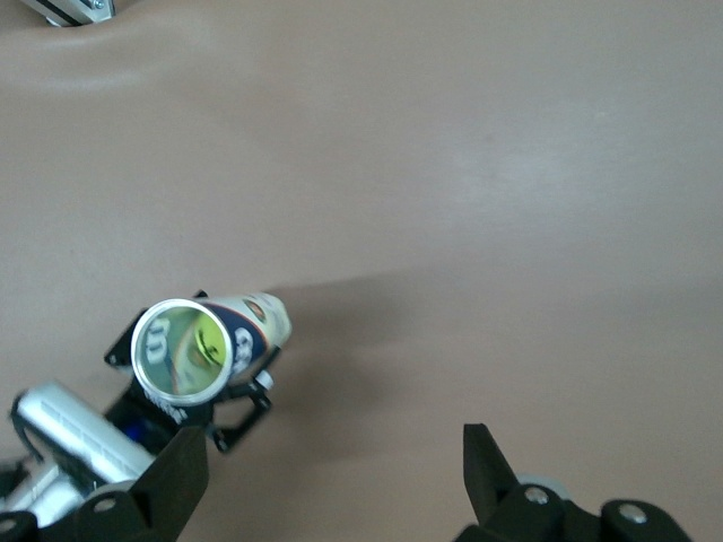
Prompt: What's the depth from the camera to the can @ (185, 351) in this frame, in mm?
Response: That's 333 mm.

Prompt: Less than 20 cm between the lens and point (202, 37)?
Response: no

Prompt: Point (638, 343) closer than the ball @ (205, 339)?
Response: no

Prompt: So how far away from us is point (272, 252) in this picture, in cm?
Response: Estimated at 50.8 cm.

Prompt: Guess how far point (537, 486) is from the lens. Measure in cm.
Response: The camera is 10.5 cm from point (537, 486).

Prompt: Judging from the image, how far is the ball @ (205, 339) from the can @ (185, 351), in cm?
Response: approx 1.7 cm

